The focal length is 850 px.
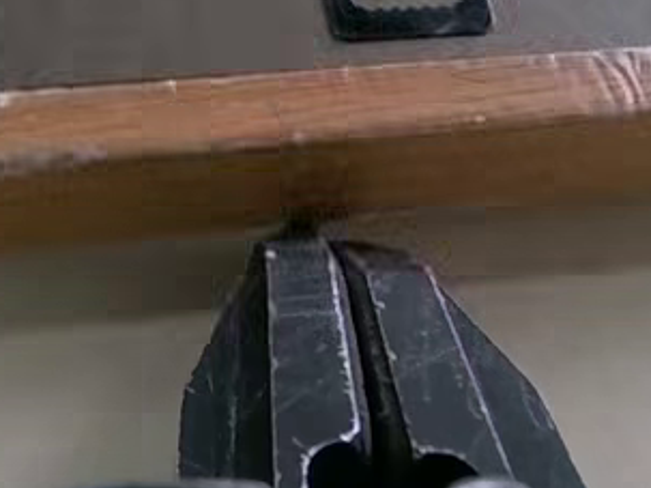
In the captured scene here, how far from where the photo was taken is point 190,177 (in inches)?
4.00

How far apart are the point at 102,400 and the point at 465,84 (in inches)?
2.38

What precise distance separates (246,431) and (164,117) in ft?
0.145

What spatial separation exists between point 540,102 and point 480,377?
0.045 metres

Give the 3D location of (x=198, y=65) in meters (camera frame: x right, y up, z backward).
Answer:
(-0.016, 0.023, -0.107)

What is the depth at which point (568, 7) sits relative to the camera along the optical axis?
0.392ft

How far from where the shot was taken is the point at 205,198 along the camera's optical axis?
10.6 centimetres

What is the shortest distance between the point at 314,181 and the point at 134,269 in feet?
0.093

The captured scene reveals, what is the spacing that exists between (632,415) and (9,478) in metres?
0.080

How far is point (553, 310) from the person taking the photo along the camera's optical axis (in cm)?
12.0

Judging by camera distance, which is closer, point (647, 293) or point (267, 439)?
point (267, 439)

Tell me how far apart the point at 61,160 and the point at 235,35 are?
29 millimetres

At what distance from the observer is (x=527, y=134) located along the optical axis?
0.351ft

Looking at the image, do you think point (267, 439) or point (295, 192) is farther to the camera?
point (295, 192)

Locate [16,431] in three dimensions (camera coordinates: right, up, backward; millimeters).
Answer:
(-39, -23, -103)

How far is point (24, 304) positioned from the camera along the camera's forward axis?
0.111 m

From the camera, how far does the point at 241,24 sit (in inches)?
4.37

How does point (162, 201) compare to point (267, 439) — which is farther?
point (162, 201)

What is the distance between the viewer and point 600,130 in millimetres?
110

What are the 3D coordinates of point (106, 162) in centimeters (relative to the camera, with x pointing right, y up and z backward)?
(-2.5, 0.9, -9.6)

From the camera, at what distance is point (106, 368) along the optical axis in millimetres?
108
